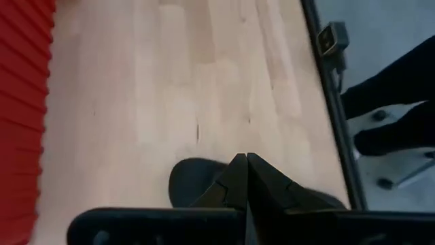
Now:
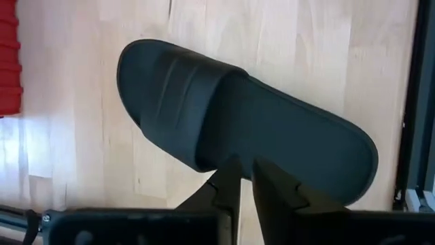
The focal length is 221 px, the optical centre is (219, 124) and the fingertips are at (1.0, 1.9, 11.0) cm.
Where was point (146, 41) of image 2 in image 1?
[183, 160]
